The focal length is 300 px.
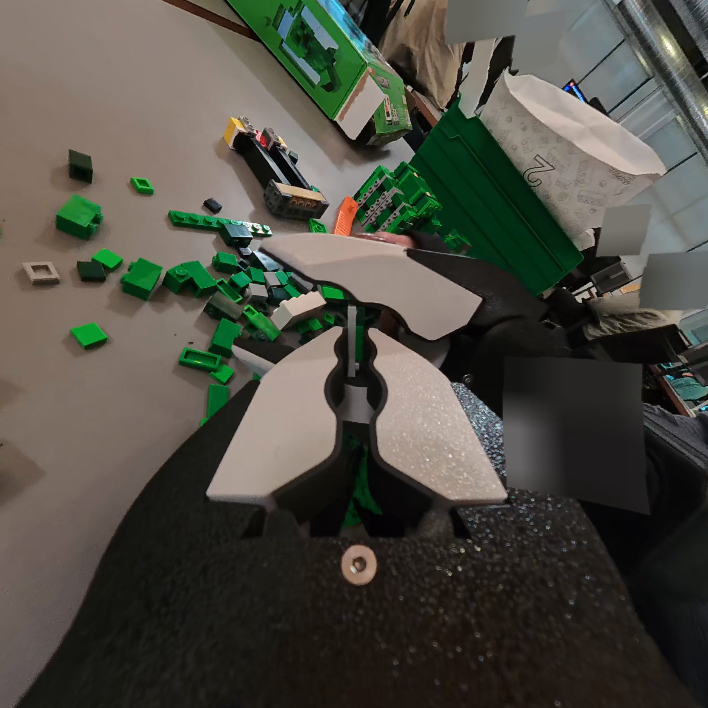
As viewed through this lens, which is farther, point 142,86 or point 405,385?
point 142,86

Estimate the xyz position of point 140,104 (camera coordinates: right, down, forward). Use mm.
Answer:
(-137, -161, 197)

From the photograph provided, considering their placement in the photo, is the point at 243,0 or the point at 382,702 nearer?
the point at 382,702

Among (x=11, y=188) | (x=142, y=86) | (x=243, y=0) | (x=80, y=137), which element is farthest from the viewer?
(x=243, y=0)

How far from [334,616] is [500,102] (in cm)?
48.4

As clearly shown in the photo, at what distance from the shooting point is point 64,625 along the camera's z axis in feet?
0.268

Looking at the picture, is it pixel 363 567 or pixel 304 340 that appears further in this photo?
pixel 304 340

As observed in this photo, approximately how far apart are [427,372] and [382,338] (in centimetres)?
2.5

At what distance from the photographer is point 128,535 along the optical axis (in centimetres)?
5.7

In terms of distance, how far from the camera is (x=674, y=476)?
0.084m

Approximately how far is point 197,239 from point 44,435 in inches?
4.67

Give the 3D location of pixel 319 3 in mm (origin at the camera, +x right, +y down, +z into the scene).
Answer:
(-39, -406, 351)

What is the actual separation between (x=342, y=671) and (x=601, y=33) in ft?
23.725

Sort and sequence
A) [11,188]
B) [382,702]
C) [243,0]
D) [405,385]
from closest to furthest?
[382,702] → [405,385] → [11,188] → [243,0]

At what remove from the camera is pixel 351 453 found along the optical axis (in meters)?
0.163

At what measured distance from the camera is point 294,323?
188mm

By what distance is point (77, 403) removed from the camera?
106 millimetres

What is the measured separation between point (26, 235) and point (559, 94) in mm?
451

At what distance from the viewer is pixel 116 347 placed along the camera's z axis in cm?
12.2

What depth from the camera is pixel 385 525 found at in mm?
151

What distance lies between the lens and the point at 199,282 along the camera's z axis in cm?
15.0

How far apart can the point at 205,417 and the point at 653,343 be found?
2717 mm

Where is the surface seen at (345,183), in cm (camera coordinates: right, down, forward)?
(-0.9, -19.5, 34.6)
